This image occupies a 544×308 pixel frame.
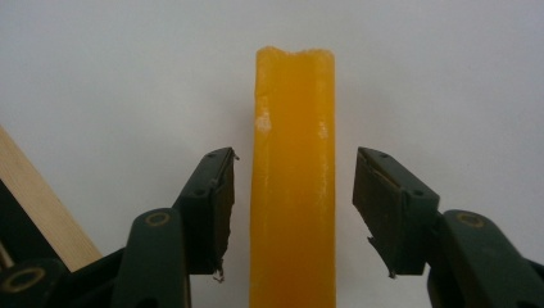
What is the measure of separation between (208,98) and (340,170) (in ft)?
0.288

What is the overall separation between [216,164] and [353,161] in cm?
9.2

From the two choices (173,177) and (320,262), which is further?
(173,177)

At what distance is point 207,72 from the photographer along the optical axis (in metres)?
0.167

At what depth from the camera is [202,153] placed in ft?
0.534

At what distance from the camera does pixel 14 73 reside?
0.564ft

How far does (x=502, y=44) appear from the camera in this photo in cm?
16.1

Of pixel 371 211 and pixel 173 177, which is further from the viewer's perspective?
pixel 173 177

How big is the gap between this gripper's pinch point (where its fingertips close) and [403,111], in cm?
8.8

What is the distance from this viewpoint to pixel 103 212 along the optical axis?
0.161 metres

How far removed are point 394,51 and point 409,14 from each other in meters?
0.025

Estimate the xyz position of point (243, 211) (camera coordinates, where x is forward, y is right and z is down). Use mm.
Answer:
(159, -16, 32)

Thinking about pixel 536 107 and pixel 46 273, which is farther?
pixel 536 107

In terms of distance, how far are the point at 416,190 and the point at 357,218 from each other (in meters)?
0.085

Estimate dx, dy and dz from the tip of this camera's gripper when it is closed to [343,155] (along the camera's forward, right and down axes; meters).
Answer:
(0.046, 0.032, -0.008)

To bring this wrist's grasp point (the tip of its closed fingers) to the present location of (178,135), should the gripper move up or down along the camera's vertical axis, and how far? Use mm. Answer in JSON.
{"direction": "up", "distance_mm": 20}

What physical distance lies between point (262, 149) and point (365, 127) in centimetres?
8.8

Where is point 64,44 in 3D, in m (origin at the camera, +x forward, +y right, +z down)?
(0.173, -0.129, -0.069)

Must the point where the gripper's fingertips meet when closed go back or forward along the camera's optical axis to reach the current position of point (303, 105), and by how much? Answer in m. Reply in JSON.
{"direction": "back", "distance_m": 0.019}

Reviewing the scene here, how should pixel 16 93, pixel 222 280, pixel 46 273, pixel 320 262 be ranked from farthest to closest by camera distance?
pixel 16 93, pixel 222 280, pixel 320 262, pixel 46 273

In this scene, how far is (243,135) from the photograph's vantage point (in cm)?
16.3

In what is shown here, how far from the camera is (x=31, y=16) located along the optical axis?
6.93 inches

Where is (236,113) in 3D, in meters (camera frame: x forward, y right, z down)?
(0.164, -0.020, -0.024)

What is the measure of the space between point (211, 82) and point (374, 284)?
147 mm

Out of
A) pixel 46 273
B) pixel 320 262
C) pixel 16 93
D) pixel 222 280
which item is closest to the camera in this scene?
pixel 46 273

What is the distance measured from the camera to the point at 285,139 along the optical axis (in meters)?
0.092

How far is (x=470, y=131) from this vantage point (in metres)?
0.156
